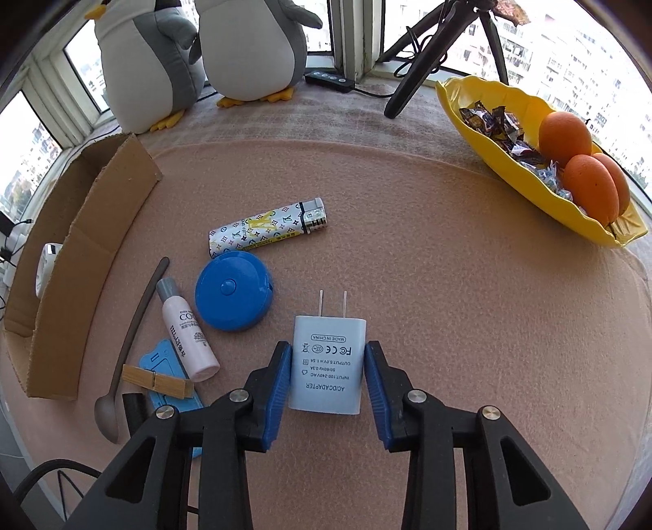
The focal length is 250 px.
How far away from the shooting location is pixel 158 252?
169mm

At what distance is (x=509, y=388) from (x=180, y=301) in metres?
0.213

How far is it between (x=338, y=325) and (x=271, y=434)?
0.190 feet

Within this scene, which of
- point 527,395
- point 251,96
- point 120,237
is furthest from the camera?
point 251,96

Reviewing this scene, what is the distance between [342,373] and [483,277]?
0.370ft

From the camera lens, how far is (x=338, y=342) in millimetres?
110

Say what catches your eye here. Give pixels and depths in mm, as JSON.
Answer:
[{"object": "white power adapter", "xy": [327, 362], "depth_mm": 107}, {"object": "blue round case", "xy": [233, 290], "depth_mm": 137}, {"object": "desk", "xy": [448, 285], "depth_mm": 144}]

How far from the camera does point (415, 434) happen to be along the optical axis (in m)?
0.062

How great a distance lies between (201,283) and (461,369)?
0.534 feet

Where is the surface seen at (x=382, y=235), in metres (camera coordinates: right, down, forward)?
(0.036, -0.032, 0.159)

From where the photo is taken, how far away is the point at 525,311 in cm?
13.3

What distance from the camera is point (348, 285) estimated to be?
0.148 m

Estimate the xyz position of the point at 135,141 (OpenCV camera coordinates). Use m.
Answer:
(-0.173, -0.128, 0.150)

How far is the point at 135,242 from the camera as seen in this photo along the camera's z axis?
0.176 metres

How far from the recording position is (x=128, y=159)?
15.0 centimetres

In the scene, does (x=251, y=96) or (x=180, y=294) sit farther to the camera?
(x=251, y=96)

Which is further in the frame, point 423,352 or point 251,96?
point 251,96

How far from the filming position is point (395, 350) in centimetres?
13.3
